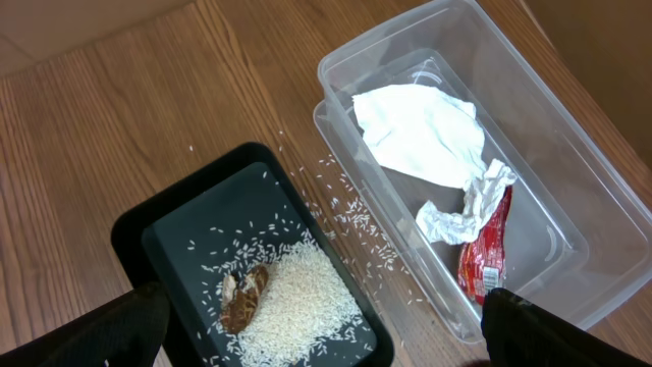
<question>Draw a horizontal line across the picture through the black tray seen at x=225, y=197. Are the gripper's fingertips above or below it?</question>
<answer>Below.</answer>
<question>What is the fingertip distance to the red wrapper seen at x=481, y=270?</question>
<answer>0.317 m.</answer>
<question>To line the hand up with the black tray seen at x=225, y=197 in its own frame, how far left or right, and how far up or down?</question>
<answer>0.118 m left / 0.110 m down.</answer>
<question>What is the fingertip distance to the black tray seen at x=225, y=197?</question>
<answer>0.313 m.</answer>
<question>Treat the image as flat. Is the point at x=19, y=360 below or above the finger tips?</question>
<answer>Below.</answer>
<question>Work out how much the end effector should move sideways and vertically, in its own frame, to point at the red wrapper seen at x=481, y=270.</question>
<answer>0.167 m right / 0.169 m down.</answer>
